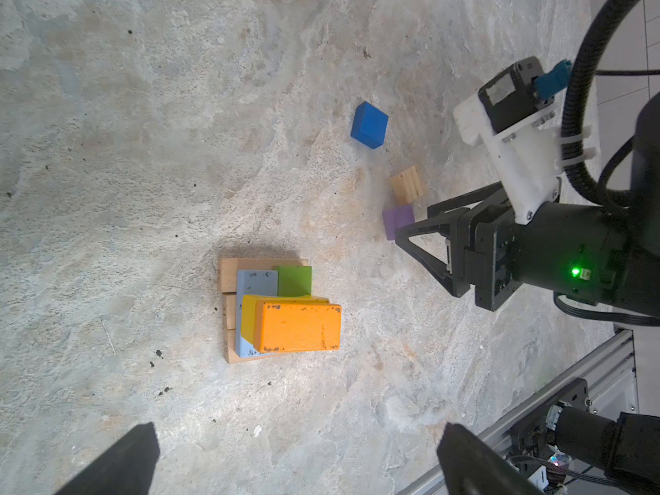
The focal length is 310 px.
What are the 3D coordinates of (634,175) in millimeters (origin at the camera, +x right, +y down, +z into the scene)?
(134, -29, 153)

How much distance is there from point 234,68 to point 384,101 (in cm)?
16.0

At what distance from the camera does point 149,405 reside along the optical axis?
204 millimetres

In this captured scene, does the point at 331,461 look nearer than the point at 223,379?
No

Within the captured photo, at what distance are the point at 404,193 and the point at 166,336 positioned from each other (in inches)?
10.05

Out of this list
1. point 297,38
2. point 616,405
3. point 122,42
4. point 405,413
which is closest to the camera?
point 122,42

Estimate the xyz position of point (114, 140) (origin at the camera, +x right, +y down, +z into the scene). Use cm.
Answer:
(-15.0, -6.9, 20.2)

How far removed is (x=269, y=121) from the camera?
265mm

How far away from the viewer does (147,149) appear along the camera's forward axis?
0.212 metres

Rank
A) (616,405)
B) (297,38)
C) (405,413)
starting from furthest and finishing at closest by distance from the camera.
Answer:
1. (616,405)
2. (405,413)
3. (297,38)

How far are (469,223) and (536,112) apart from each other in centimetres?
7.3

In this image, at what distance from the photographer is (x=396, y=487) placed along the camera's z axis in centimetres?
32.7

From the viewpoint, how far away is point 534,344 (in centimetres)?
47.8

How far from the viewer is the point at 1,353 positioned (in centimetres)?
16.2

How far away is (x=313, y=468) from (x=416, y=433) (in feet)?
0.434

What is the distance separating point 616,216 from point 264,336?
0.217 meters

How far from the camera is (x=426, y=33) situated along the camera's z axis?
0.375 m

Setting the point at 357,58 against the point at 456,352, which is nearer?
the point at 357,58

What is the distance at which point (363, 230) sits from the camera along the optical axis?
31.6cm

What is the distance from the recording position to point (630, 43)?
0.616m

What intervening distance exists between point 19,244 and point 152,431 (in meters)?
0.174

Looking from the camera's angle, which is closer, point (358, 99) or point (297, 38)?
point (297, 38)

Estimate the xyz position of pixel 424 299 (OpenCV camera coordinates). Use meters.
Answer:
(0.105, 0.057, 0.359)
